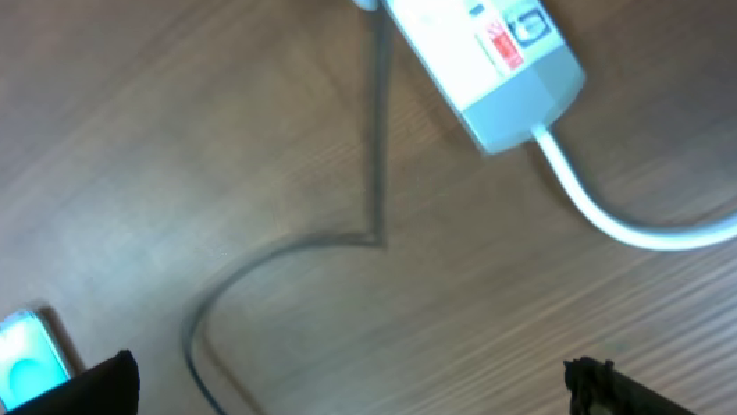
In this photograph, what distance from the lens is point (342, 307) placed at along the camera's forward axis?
0.287m

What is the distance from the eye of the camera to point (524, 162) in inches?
10.44

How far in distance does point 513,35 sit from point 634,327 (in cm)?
17.8

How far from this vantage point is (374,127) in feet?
0.910

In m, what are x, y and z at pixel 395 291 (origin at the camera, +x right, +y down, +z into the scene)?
(0.017, 0.052, 0.281)

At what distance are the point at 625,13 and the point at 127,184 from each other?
32.5 centimetres

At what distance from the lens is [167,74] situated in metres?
0.296

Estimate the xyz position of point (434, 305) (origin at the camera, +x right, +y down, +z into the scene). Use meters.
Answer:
(0.040, 0.060, 0.278)

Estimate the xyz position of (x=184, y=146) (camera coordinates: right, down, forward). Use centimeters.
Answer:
(-12.3, -4.0, 29.7)

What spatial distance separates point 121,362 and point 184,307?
233 mm

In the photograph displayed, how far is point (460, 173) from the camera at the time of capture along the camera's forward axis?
0.889ft

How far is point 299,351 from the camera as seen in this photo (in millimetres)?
294

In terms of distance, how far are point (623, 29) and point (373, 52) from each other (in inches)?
5.51

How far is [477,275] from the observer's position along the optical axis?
273 millimetres

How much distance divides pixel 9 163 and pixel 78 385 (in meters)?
0.331

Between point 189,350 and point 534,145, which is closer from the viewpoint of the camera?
point 534,145

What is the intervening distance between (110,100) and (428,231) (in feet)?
0.763

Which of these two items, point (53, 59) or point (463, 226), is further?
point (53, 59)

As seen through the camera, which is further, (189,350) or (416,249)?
(189,350)

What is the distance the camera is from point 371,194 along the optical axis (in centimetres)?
28.0

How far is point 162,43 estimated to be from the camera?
295mm

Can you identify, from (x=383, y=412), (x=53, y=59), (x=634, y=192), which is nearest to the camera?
(x=634, y=192)

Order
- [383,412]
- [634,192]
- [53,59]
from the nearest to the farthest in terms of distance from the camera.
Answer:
1. [634,192]
2. [383,412]
3. [53,59]
